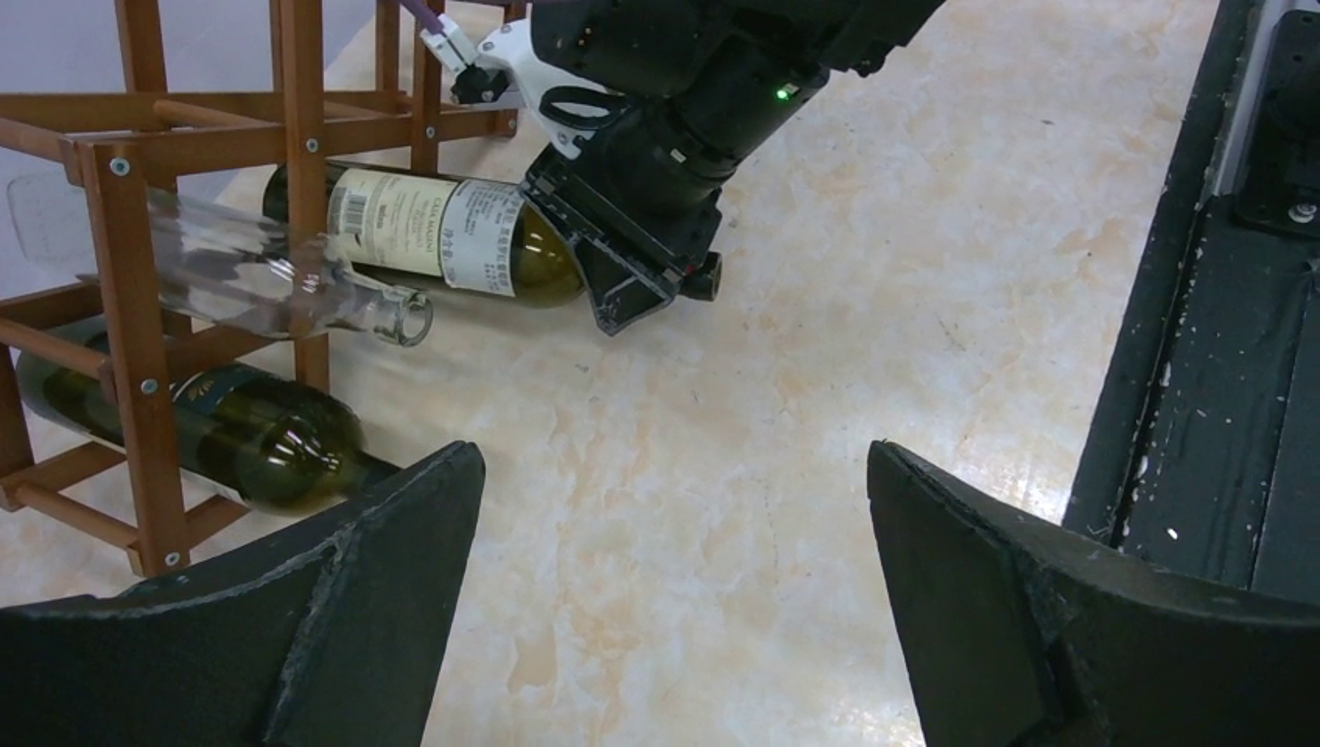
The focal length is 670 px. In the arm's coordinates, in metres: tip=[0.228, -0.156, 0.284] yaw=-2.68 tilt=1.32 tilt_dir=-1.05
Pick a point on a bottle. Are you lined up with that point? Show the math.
Bottle: at (438, 232)
Going straight down, the gripper lands at: (769, 604)
Offset right in the image ≈ -0.173 m
Offset up in the image ≈ 0.198 m
Image right, in the arm's axes = (cos(yaw), sin(yaw)) = (cos(-2.68), sin(-2.68)) = (-0.895, -0.445)
Image up, in the arm's axes = (-sin(yaw), cos(yaw)) = (0.445, -0.895)
Move = offset right * image right + offset up * image up = -0.173 * (-0.895, -0.445) + 0.198 * (0.445, -0.895) = (0.243, -0.100) m
Goal = tip + move = (0.228, -0.156) + (0.243, -0.100) = (0.471, -0.256) m
Distance to move = sqrt(0.243^2 + (-0.100)^2) = 0.263 m
Lined up (within 0.02 m)? 0.263 >= 0.02, so no
